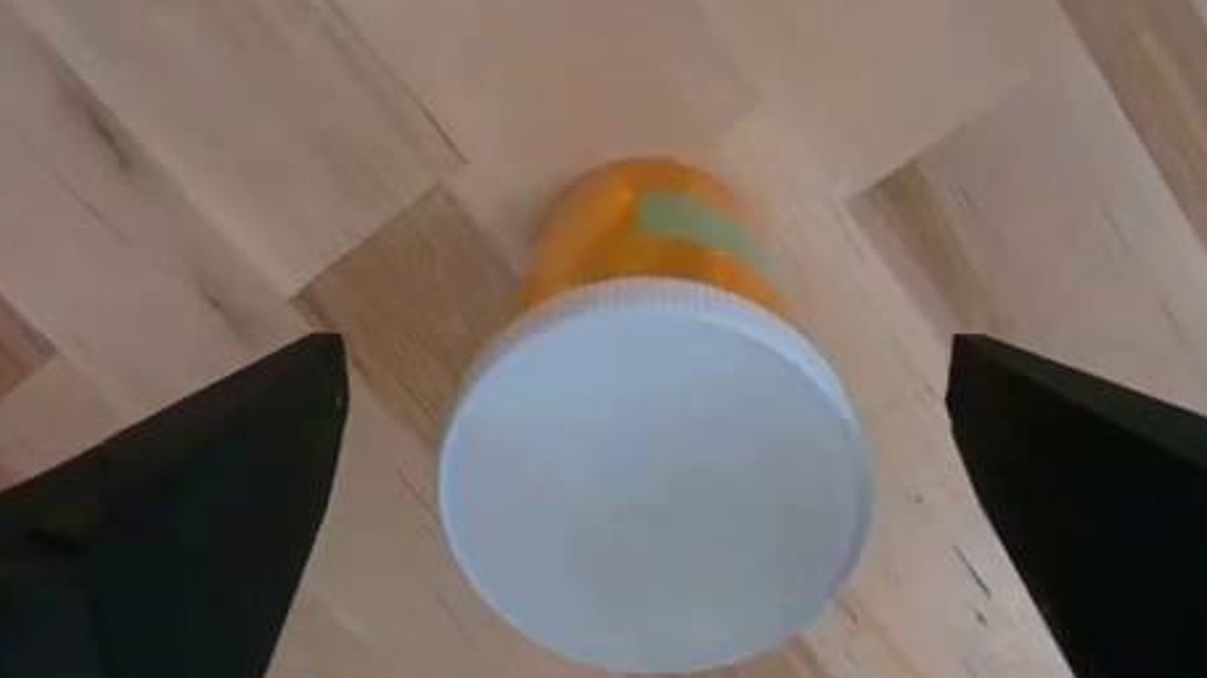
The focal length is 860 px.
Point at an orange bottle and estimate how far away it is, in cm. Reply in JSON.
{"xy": [649, 456], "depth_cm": 8.5}
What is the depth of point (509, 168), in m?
0.146
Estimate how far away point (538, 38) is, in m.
0.138
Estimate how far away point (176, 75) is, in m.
0.144
